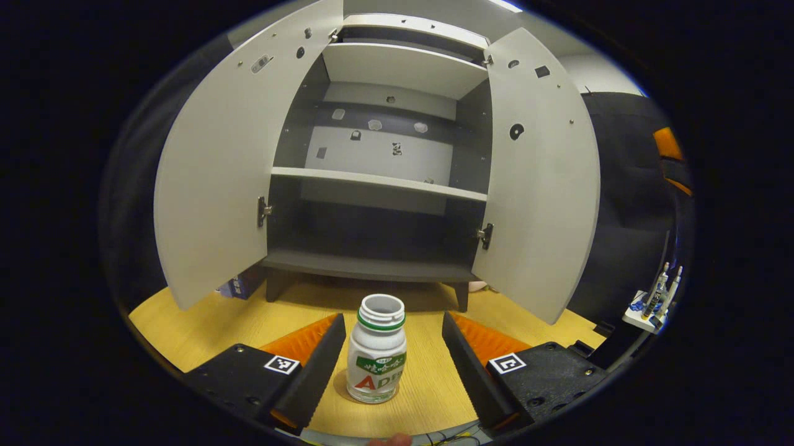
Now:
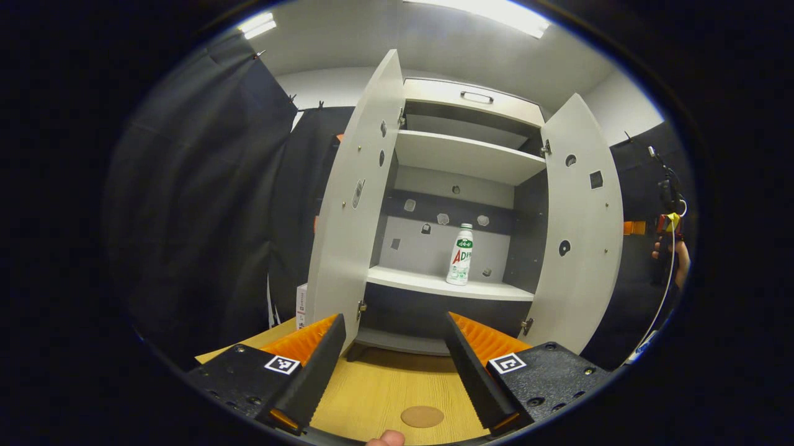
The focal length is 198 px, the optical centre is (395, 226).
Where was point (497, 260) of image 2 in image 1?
[439, 168]
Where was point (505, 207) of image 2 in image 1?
[446, 118]
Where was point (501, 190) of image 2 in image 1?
[442, 103]
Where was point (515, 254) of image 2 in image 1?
[459, 163]
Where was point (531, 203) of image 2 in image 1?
[473, 109]
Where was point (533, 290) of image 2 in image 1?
[485, 189]
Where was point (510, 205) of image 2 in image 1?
[452, 116]
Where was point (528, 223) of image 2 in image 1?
[472, 133]
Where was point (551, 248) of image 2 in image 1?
[499, 137]
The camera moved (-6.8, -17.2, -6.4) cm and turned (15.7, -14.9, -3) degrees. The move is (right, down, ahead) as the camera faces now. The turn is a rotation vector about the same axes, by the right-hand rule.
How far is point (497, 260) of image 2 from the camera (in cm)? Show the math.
In image 1: (439, 168)
Lens distortion: too large to triangulate
Estimated depth ≈ 69.6 cm
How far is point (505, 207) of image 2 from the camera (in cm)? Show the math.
In image 1: (446, 118)
Lens distortion: too large to triangulate
Estimated depth ≈ 70.7 cm
